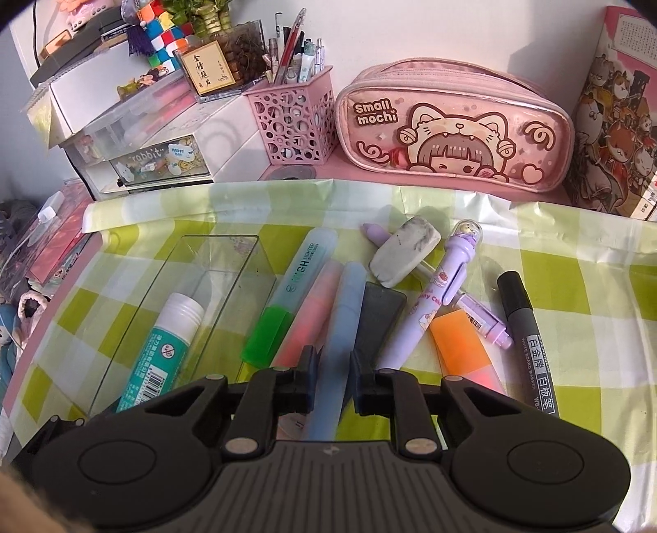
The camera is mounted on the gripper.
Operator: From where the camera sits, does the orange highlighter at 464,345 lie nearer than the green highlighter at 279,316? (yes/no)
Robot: yes
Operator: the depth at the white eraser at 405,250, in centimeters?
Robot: The depth is 19.2 cm.
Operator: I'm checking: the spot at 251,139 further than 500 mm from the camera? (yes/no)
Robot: no
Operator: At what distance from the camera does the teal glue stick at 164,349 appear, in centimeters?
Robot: It's 17.0 cm away.
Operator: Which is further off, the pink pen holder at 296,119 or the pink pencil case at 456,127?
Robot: Looks like the pink pen holder.
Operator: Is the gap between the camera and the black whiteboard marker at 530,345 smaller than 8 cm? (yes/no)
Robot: no
